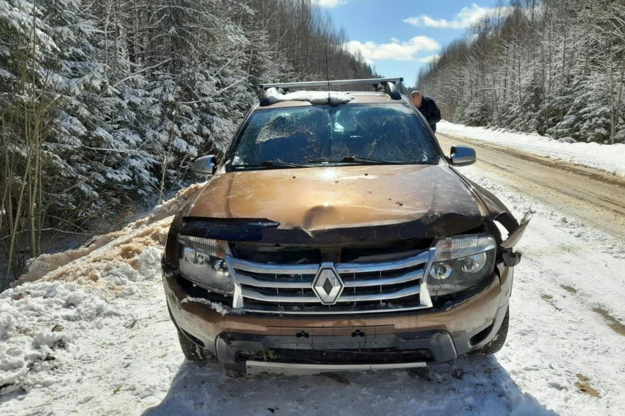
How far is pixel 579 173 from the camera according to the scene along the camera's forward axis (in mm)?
10531

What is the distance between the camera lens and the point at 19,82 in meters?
7.22

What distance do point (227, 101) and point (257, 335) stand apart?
16978mm

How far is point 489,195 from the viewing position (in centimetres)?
262

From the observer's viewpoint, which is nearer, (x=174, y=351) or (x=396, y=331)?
(x=396, y=331)

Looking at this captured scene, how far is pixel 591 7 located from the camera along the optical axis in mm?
26766

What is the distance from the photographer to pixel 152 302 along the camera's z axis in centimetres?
366

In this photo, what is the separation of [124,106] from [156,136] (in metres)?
1.66

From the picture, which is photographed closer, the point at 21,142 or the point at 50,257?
the point at 50,257

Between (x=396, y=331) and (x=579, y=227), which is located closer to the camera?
(x=396, y=331)

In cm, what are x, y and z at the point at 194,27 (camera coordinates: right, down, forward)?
(-496, -759, 1692)

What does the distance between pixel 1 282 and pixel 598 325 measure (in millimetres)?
11499

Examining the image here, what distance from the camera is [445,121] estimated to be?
67812 mm

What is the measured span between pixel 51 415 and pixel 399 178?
96.5 inches

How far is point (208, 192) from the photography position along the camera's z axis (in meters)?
2.58

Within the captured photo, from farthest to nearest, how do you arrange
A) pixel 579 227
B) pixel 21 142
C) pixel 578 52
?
pixel 578 52, pixel 21 142, pixel 579 227

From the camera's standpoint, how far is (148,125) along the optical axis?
44.6 ft

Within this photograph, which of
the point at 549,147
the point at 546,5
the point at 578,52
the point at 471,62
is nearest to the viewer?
the point at 549,147

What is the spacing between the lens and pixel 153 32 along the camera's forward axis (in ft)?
57.9

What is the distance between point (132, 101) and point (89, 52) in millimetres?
1722

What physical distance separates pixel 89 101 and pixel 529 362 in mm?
11631

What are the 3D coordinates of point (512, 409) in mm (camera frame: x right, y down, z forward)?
(1042, 1053, 2105)

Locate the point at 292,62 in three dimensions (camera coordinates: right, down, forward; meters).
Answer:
(-2.01, -14.77, 40.72)
